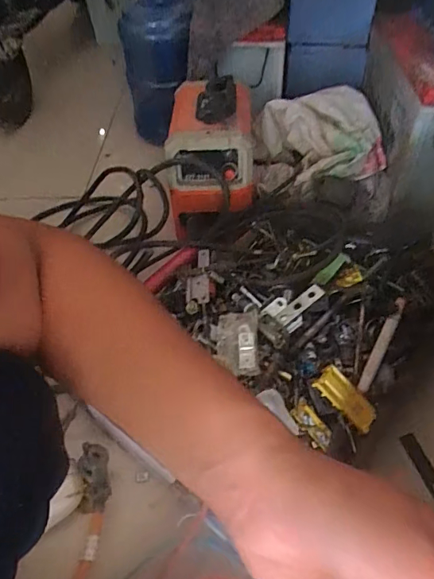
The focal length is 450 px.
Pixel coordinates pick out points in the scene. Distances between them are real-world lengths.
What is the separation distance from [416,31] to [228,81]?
0.31m

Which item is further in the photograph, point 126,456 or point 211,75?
point 211,75

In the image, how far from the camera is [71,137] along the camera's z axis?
1.26m

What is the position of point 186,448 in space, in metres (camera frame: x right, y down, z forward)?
(-0.016, 0.083, 0.234)

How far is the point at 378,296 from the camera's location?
617 mm

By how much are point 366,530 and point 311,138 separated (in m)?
0.76

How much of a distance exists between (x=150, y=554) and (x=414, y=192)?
2.179 feet

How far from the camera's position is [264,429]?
8.29 inches

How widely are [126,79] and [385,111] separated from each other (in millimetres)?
623

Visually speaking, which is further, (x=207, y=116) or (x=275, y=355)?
(x=207, y=116)

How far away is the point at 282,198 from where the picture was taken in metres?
0.81

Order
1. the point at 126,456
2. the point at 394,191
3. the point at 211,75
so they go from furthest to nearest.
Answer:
the point at 211,75 > the point at 394,191 > the point at 126,456

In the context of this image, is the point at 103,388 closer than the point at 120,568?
Yes

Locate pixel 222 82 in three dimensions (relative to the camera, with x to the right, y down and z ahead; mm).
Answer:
(10, -349, 754)

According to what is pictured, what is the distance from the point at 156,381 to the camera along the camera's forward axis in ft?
0.84

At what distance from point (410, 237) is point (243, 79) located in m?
0.44

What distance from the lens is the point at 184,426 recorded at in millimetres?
242

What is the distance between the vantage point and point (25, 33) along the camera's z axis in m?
1.00

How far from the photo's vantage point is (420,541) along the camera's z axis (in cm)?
16.4

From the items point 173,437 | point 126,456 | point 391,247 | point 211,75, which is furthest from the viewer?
point 211,75

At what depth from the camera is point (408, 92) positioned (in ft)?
2.34

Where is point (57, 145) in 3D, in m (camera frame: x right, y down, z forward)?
(-0.446, -0.404, 1.251)

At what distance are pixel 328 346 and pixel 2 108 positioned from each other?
0.91 metres
